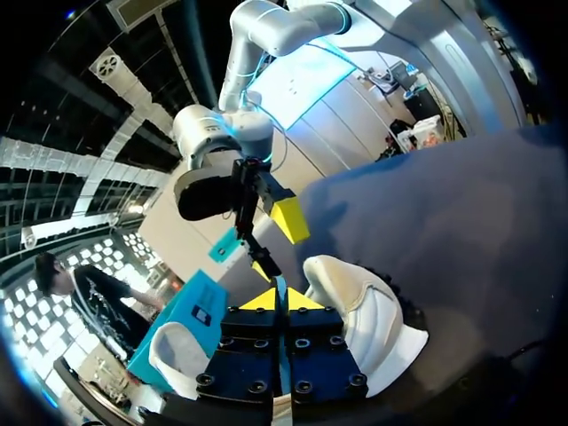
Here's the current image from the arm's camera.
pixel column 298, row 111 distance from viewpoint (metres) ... 1.67
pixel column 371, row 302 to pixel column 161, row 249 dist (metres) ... 2.74
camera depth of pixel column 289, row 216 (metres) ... 0.16
